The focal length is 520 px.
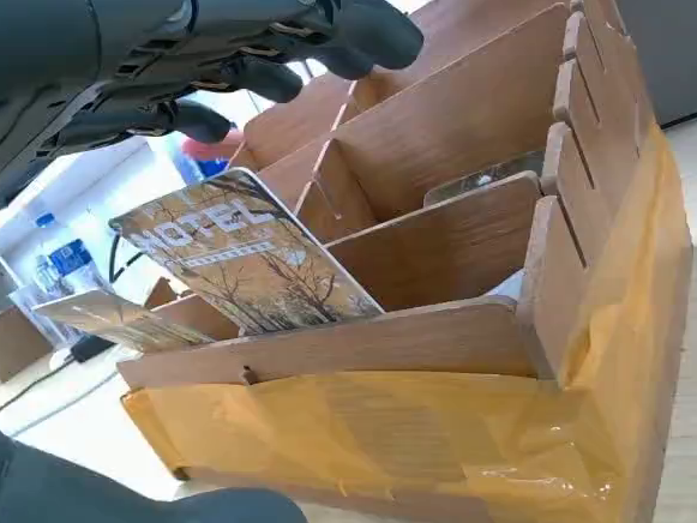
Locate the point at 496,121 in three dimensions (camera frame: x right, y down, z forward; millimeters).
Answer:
(57, -54, 209)

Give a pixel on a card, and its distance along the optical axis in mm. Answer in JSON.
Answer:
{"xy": [246, 260], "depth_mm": 134}

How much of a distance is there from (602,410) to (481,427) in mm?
28

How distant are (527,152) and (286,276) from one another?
12.3 centimetres

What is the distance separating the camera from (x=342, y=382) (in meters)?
0.15

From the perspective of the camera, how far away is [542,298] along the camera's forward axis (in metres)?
0.11

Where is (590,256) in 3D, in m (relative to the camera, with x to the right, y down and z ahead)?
(0.060, -0.001, 0.134)

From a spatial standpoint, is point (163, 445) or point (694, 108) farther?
point (694, 108)

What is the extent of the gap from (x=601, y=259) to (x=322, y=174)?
120 millimetres

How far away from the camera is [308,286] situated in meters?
0.14

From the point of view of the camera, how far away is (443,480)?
0.15 m

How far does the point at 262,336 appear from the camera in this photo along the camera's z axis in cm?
16.5

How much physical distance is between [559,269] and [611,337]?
26 millimetres

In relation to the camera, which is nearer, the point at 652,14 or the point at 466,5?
the point at 466,5

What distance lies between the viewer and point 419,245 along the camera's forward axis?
0.16 m

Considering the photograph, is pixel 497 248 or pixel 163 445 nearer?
pixel 497 248

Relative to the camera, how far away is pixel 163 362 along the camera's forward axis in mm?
207

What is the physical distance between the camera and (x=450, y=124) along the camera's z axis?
0.22m
